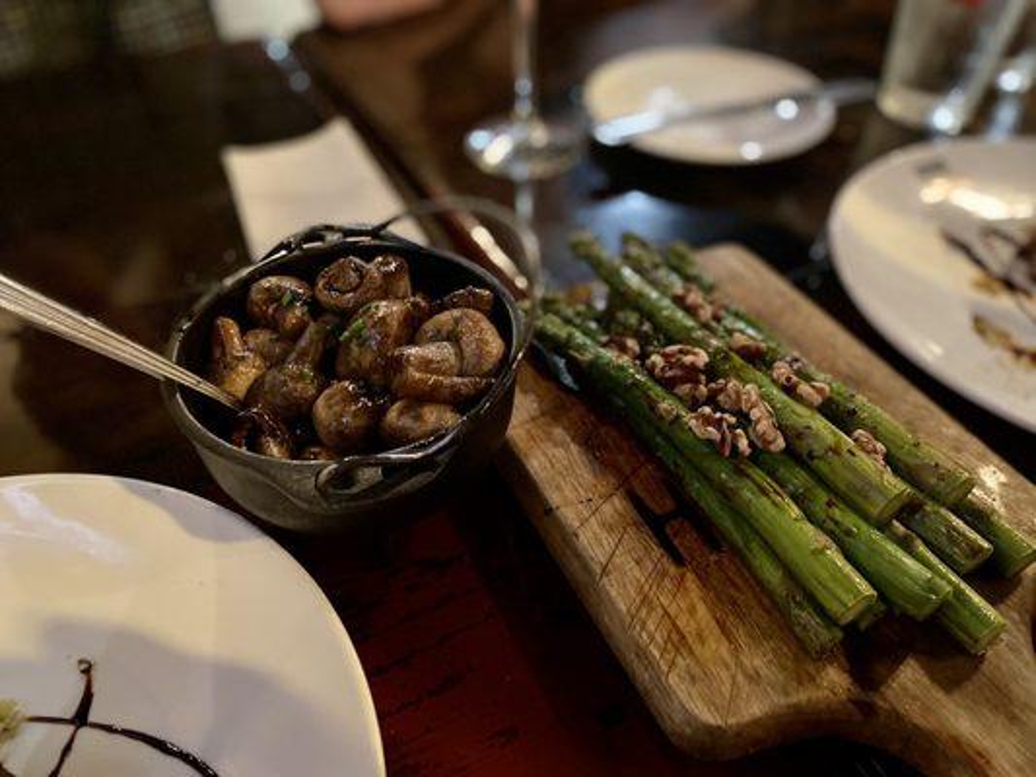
is the bowl of mushrooms at (350, 377) thinner than 9 cm across
Return a boolean. Answer: False
Does the black metal bowl at (366, 471) measure less than 6 cm from side to side? Return a boolean. Answer: False
So how long's the white plate at (710, 90), in centimetres? Answer: 16.1
What distance is there between the white plate at (710, 90) and the bowl of mushrooms at (350, 377), in centimetres? Answer: 42.9
What's the distance to the white plate at (710, 90) from the camera position, in centimetres? Answer: 70.5
Depth to the asparagus stalk bundle at (776, 478), please. In centimetres, please. Answer: 37.0
